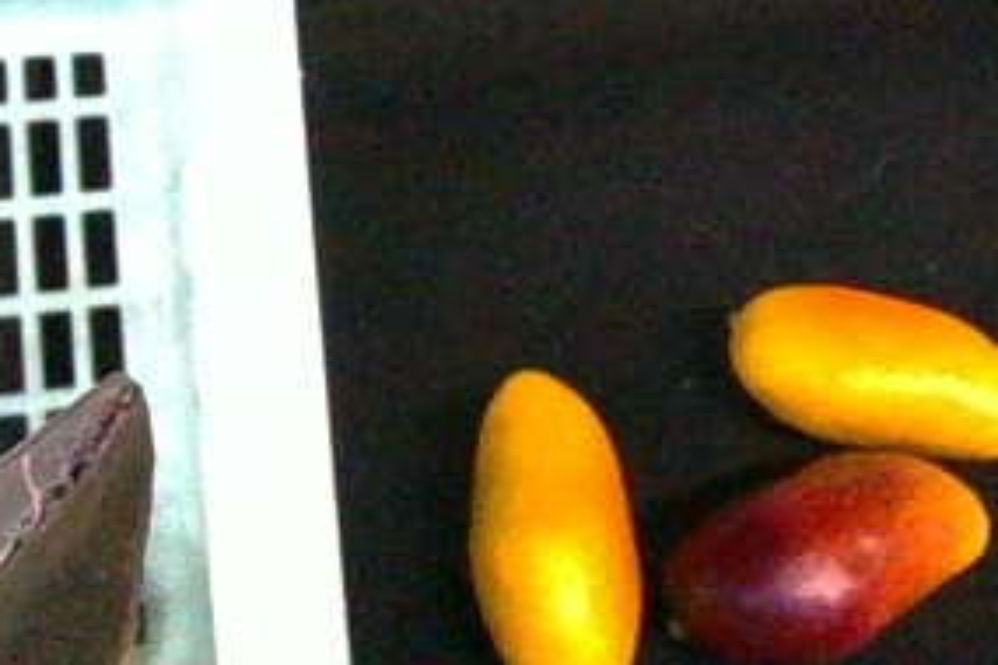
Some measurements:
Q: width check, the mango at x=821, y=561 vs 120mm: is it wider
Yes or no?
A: No.
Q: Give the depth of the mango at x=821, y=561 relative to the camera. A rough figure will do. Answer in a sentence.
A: The camera is 489mm from the mango at x=821, y=561.
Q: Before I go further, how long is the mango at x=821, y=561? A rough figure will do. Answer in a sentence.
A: My estimate is 121mm.
